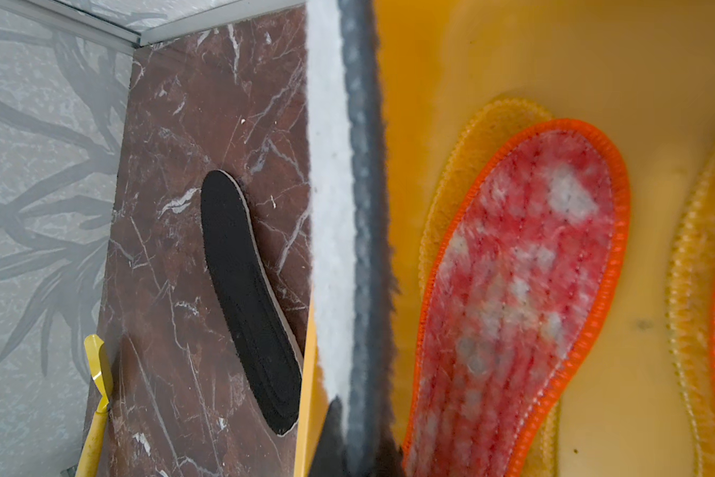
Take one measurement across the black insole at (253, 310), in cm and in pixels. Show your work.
True span ≈ 23.5 cm
Endpoints: (205, 176), (294, 424)
Apparent span = √((294 − 205)² + (424 − 176)²) = 263 px
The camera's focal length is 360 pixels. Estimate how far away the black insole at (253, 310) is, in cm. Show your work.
Distance from the camera = focal length × true span ÷ apparent span = 360 × 23.5 ÷ 263 = 32.2 cm
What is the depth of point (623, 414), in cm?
14.5
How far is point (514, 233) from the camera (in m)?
0.16
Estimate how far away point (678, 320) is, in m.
0.13
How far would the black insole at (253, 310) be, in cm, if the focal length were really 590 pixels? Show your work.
Distance from the camera = focal length × true span ÷ apparent span = 590 × 23.5 ÷ 263 = 52.7 cm
